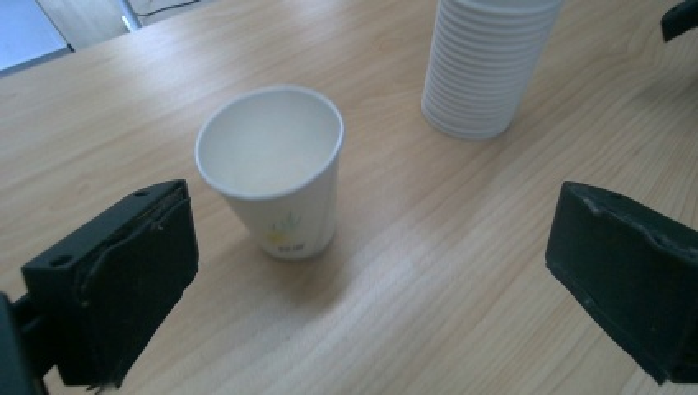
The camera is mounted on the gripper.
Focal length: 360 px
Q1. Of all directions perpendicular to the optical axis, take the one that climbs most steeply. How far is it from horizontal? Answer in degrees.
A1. 37°.

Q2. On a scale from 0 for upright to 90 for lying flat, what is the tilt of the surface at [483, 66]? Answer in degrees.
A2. 1°.

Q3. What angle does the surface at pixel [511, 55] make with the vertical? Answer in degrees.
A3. 0°.

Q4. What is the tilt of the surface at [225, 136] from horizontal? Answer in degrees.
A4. 65°.

